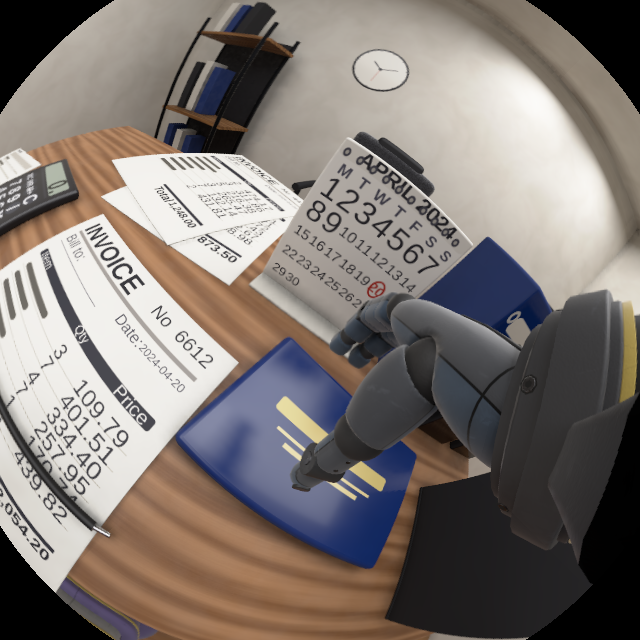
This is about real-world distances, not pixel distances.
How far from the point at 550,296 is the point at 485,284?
7.454ft

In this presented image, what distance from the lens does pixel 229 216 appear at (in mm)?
519

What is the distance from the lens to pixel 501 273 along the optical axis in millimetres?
282

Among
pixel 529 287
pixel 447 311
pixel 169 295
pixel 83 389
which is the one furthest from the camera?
pixel 169 295

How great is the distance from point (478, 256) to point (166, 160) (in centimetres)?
95.3

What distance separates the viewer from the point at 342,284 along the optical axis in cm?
42.0

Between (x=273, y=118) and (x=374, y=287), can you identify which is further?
(x=273, y=118)

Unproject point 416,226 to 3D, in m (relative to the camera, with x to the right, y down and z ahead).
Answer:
(0.149, -0.145, 0.313)

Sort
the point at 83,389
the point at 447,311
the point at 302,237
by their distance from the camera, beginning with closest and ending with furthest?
1. the point at 447,311
2. the point at 83,389
3. the point at 302,237

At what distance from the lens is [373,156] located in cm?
27.1

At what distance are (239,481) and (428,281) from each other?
1.320ft

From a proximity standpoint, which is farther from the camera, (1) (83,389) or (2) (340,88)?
(2) (340,88)

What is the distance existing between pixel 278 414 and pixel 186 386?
130 mm

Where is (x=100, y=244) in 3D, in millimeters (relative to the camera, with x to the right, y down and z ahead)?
(-412, -142, 273)

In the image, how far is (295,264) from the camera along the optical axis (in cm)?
42.6

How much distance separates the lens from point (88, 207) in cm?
28.3

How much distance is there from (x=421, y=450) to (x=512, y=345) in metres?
0.49

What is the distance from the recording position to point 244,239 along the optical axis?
50.2 centimetres

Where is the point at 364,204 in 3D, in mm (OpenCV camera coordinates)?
(69, -179, 321)

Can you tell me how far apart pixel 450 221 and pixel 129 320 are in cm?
50.4

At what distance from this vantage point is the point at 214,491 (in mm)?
203

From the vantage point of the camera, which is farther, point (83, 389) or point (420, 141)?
point (420, 141)

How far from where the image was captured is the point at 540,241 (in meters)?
1.23
